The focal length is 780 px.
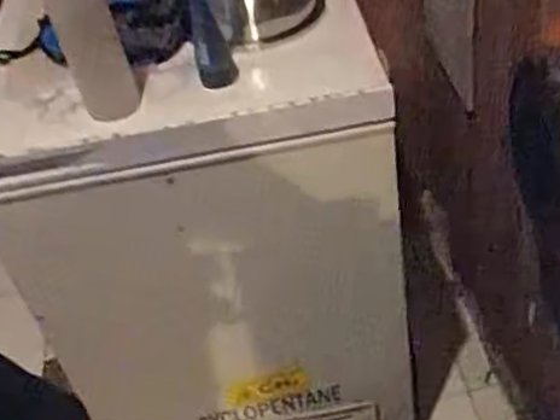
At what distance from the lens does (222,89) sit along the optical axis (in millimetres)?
964

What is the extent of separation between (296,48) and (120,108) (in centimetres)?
23.1

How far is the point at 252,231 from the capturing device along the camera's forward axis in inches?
41.67

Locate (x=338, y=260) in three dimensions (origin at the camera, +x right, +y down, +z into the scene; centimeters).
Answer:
(8.4, 7.2, 111.8)

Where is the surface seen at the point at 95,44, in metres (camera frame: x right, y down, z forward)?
(-0.213, -0.194, 0.951)

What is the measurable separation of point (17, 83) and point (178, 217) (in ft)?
0.905

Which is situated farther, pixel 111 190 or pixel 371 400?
pixel 371 400

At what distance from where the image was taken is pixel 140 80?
1021 mm

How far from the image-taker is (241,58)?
1.047 meters

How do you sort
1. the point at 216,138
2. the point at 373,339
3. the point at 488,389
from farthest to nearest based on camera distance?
the point at 488,389, the point at 373,339, the point at 216,138

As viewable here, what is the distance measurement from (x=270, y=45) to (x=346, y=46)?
0.349ft

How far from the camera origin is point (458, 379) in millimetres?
1570

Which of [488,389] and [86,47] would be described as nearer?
[86,47]

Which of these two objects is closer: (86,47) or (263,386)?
(86,47)

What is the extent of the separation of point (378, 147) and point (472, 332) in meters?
0.697

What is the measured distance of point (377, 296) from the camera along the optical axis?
1161 mm

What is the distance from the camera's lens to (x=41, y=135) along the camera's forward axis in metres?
0.998

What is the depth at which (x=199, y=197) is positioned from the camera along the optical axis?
1012mm

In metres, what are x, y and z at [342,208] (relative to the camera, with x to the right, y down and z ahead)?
(0.085, -0.002, 1.065)

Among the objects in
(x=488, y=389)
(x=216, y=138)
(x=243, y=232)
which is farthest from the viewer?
(x=488, y=389)

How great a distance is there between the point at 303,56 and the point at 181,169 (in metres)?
0.210

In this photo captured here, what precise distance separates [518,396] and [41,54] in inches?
39.59

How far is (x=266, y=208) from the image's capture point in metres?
1.040
